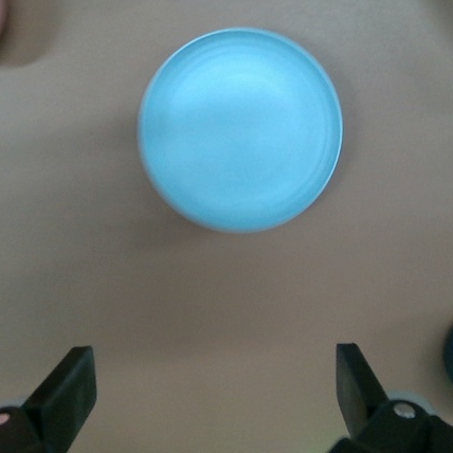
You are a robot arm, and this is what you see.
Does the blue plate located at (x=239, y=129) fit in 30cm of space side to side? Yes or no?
yes

